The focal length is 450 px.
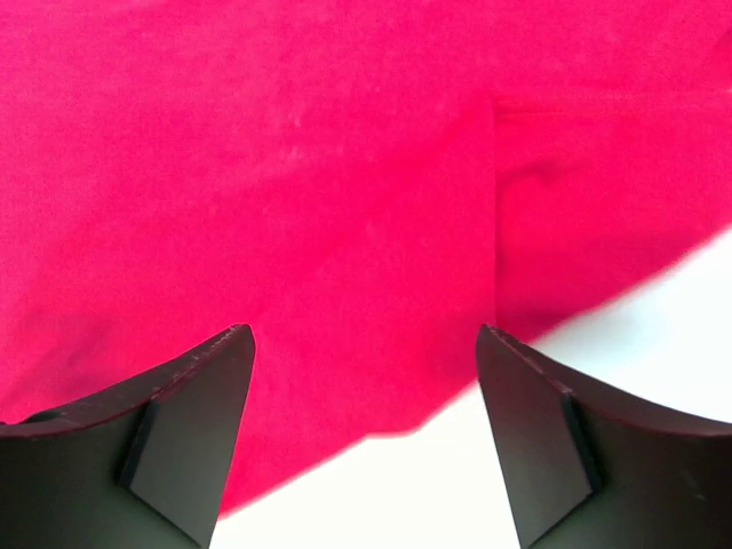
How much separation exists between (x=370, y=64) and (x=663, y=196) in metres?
0.172

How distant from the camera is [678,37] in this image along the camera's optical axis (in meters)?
0.222

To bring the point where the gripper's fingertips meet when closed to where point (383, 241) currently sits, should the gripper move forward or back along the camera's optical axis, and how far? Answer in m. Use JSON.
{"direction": "forward", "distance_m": 0.112}

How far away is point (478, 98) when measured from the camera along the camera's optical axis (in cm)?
24.5

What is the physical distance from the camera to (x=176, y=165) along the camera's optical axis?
284mm

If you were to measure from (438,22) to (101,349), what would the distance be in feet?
0.974

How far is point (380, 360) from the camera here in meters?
0.268

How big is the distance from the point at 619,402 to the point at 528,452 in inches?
1.07

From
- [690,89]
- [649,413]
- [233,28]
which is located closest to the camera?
[649,413]

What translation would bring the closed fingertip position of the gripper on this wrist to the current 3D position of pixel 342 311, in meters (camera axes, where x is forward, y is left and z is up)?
(0.118, 0.012, -0.002)

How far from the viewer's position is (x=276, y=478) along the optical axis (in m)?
0.288

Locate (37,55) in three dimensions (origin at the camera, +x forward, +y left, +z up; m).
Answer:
(0.295, 0.215, 0.144)

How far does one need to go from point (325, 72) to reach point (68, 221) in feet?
0.658

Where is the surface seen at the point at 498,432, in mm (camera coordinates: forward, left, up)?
(125, -38, -45)

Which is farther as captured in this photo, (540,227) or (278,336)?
(278,336)

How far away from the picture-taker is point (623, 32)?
22.7cm

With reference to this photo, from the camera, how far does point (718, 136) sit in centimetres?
22.2

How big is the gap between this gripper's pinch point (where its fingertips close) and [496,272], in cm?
12.6

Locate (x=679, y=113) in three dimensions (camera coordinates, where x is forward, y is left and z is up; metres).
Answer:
(0.225, -0.161, 0.080)

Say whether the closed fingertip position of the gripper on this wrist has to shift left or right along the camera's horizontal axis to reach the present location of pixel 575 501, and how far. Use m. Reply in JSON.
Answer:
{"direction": "right", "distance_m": 0.038}

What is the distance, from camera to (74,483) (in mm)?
59

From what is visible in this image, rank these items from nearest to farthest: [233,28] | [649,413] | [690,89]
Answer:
[649,413] → [690,89] → [233,28]

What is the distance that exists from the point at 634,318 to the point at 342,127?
194 mm

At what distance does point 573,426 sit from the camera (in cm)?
7.9

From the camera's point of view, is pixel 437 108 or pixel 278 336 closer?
pixel 437 108

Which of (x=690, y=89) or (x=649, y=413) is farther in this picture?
(x=690, y=89)
